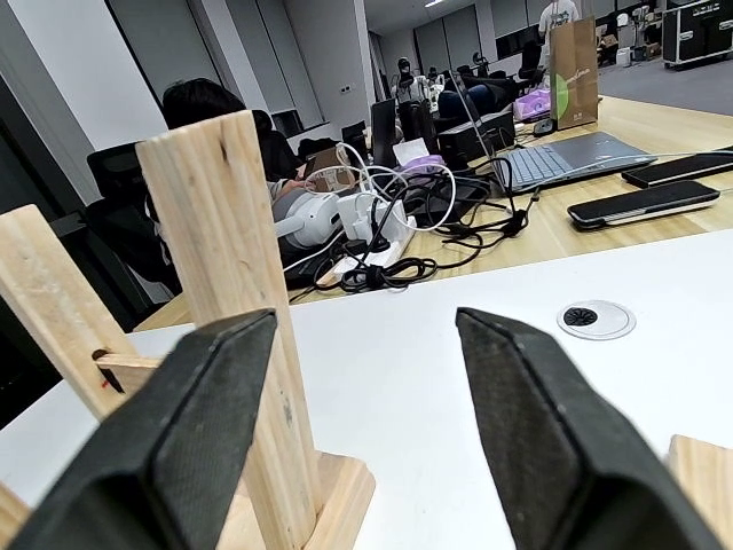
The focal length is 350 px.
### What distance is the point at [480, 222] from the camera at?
About 624 millimeters.

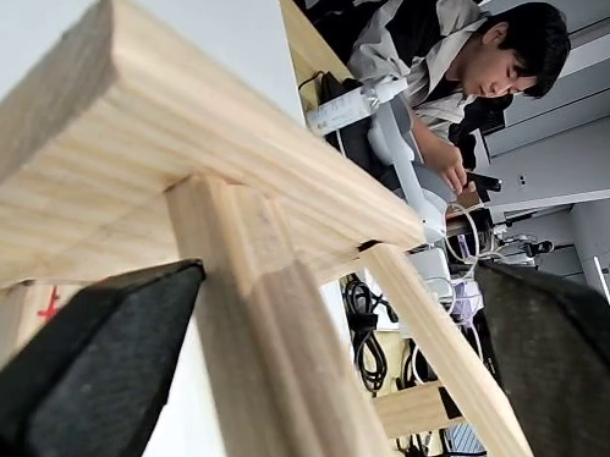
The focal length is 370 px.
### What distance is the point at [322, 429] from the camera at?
About 81 millimeters.

